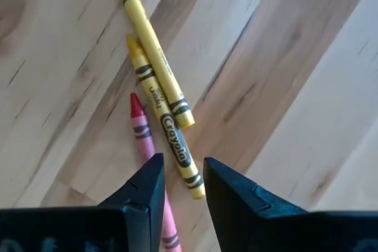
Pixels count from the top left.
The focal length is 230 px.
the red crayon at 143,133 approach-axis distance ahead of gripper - 0.6 in
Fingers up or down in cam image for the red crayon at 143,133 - up
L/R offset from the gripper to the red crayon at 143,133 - left: 0.9 in
